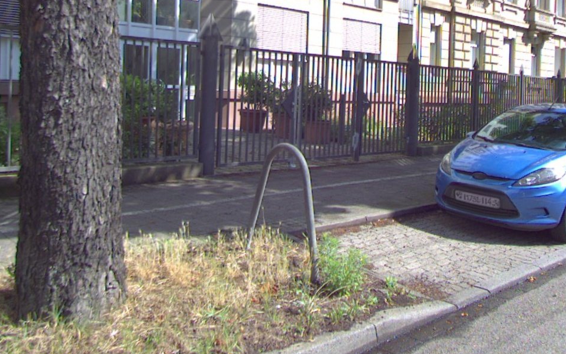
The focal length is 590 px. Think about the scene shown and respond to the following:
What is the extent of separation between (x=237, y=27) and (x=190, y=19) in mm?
1329

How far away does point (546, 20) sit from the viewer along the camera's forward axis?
28.9 m

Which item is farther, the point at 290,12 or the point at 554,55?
the point at 554,55

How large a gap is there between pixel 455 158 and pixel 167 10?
45.2 ft

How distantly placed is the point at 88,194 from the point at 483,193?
15.4 ft

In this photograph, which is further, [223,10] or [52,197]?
[223,10]

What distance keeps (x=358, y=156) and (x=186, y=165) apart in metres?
4.04

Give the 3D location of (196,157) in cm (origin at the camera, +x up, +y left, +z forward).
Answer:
(30, 131, 904)

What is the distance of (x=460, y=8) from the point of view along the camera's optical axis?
23670mm

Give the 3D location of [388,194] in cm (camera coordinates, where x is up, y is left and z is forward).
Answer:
(-22, -145, 818)

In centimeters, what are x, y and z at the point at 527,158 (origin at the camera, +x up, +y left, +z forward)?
(21, -277, 668)

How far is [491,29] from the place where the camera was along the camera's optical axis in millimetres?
25625

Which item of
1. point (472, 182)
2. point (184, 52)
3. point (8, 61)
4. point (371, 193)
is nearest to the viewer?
point (472, 182)

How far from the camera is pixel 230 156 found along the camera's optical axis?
11.0 meters

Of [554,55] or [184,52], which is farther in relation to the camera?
[554,55]

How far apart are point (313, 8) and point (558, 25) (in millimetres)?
17577

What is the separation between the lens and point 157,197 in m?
7.36

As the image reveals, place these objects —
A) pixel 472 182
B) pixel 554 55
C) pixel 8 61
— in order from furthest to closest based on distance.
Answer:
pixel 554 55 > pixel 8 61 > pixel 472 182

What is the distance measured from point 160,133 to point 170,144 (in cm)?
24

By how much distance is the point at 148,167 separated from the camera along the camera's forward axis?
8333 millimetres

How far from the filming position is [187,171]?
345 inches

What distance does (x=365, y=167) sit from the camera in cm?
1062

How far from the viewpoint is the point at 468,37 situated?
24.4 metres
